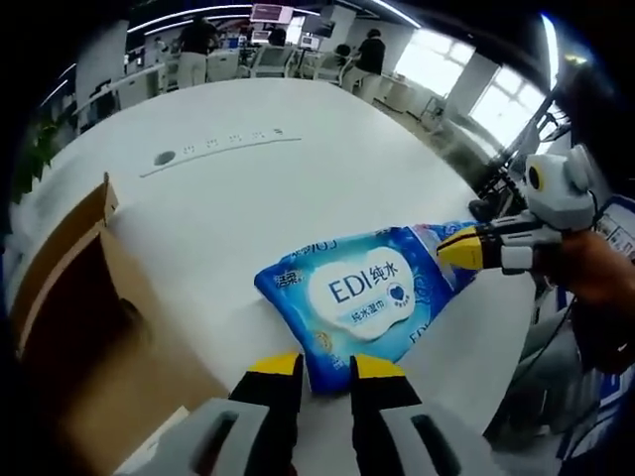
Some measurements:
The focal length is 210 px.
Is the bench @ x=298, y=188 more than 63 centimeters from where the picture was taken?
=> No.
How distant is point x=355, y=128 from the bench @ x=298, y=188? Reply in plain English.
=> roughly 30.7 centimeters
Find the difference in distance from the camera, point x=355, y=128 versus point x=239, y=167. Reply in plain English.
=> 17.9 centimeters more distance.
Compare the depth of point x=359, y=368 and point x=283, y=303; which is closer to the camera? Reply in plain English.
=> The closer one is point x=359, y=368.
What is the depth value of point x=485, y=241? Reply in plain English.
=> 15.5 centimeters.
Distance of point x=372, y=94 from the lens? Reply in plain English.
=> Around 257.1 centimeters.
How far into the scene is point x=168, y=341, counting from the camera? Reply in plain English.
=> Roughly 13.3 centimeters.
How far off is point x=239, y=167 from point x=283, y=303? Reply in plain English.
=> Straight line: 22.3 centimeters.
